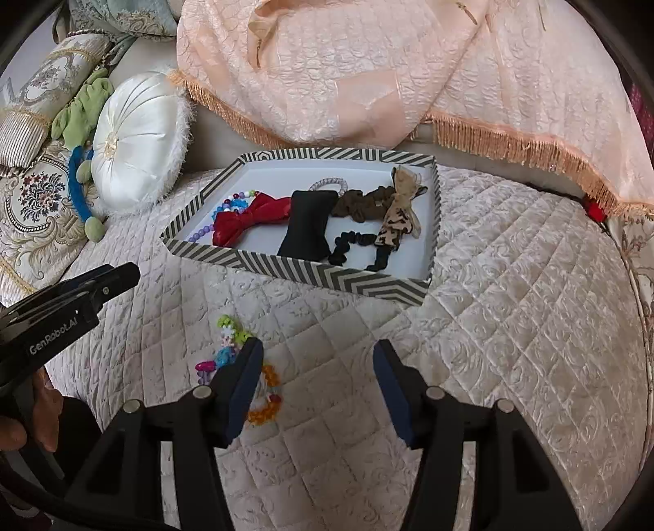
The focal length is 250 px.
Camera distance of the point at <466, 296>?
19.8 cm
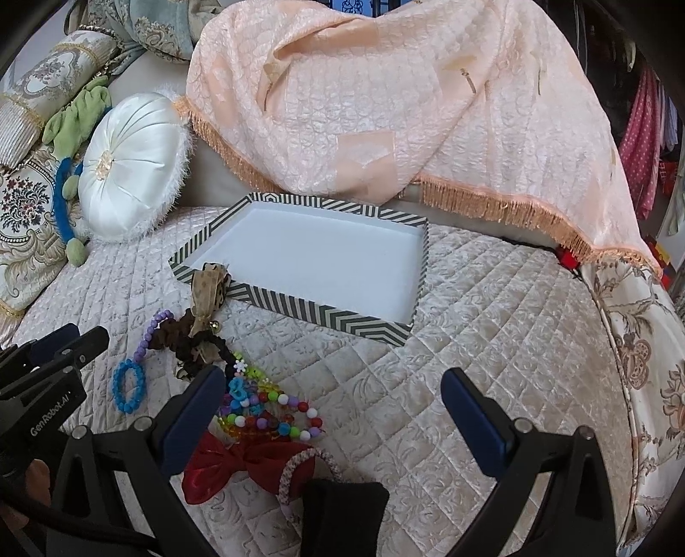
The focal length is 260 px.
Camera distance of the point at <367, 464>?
17.8 cm
